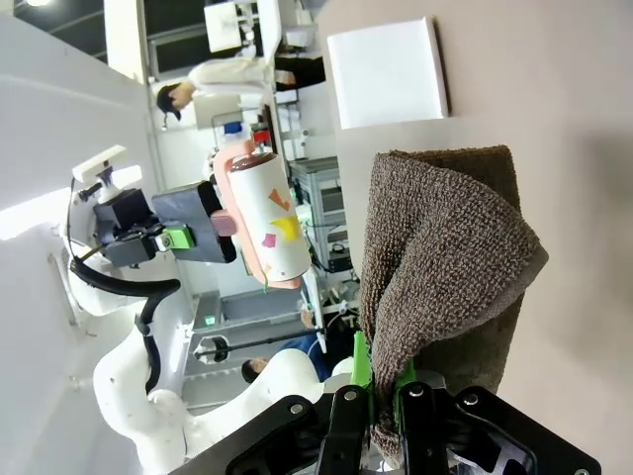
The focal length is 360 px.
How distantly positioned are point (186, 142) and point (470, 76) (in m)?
5.801

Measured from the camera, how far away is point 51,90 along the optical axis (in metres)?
2.364

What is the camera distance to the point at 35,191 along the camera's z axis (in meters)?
2.108

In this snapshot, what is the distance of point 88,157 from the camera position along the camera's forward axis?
3058 millimetres

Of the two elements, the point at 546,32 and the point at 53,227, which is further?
the point at 53,227

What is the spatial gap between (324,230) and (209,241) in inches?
71.40

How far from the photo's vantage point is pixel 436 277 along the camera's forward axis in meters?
0.102

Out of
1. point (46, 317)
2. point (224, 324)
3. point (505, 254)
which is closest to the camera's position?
point (505, 254)

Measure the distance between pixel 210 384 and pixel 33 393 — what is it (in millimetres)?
2771

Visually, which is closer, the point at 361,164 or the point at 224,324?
the point at 361,164

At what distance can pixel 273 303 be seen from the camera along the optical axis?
559.0cm

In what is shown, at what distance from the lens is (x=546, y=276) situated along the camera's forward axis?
23.7cm

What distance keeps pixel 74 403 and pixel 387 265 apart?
110.56 inches

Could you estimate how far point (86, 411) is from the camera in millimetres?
2143

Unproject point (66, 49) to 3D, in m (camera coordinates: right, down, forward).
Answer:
(-2.400, -1.947, 2.572)

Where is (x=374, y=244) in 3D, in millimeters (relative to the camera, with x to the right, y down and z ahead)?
(22, -1, 125)

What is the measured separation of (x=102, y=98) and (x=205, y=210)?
169.09 inches

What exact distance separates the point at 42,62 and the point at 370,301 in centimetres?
345.7

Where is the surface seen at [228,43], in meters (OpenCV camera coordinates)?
(-1.100, -2.754, 4.234)

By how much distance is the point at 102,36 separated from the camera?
4351mm

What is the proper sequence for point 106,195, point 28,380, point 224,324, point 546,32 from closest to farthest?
point 546,32 → point 106,195 → point 28,380 → point 224,324

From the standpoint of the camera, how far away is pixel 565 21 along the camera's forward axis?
0.497 feet

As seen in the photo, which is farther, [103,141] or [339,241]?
[103,141]
